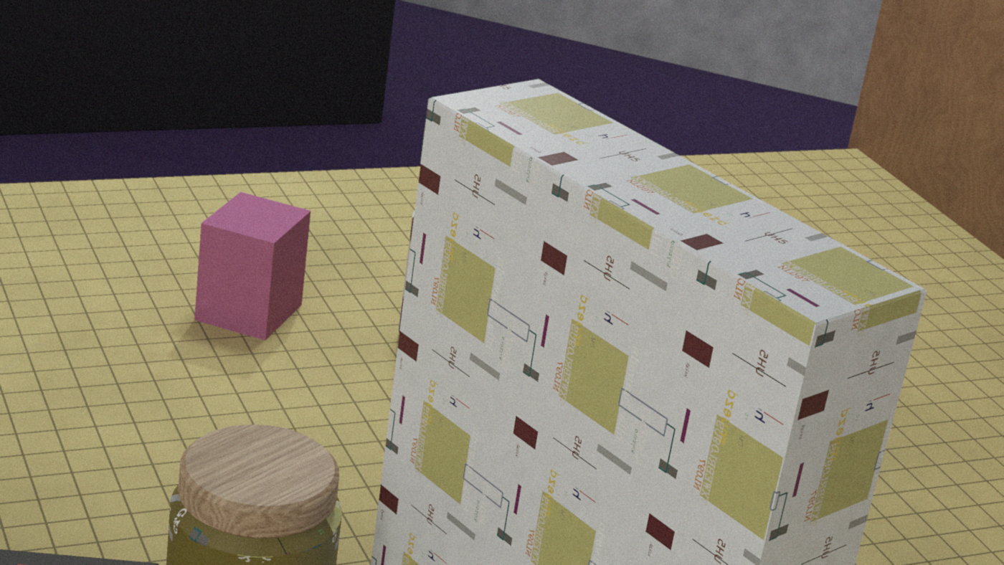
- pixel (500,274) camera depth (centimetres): 67
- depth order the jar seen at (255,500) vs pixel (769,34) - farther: pixel (769,34)
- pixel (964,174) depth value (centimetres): 136
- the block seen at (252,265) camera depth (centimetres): 107
